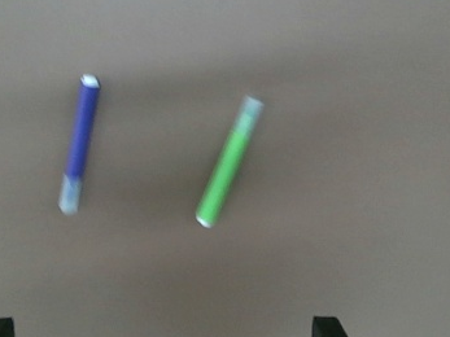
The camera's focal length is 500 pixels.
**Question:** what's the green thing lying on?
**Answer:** it's lying on a plain greyish-brown surface.

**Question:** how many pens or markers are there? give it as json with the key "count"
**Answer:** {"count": 2}

**Question:** Tell me how far the end effector's fingertips are from the green pen at (228, 161). [meters] Tell me briefly.
**Answer:** Approximately 0.310 m.

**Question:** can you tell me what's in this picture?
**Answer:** a bluish-purple pen and a green pen, both with pale ends, lie apart on a plain greyish-brown surface, with black gripper tips just showing at the bottom edge.

**Question:** wrist cam: the purple pen at (78, 143) above or below the jaws' center line, how far
[meters] Tell me briefly.
**Answer:** Jog 0.032 m up.

**Question:** The purple pen at (78, 143): left or right of the hand? Tell me briefly.
**Answer:** It's left for the purple pen at (78, 143).

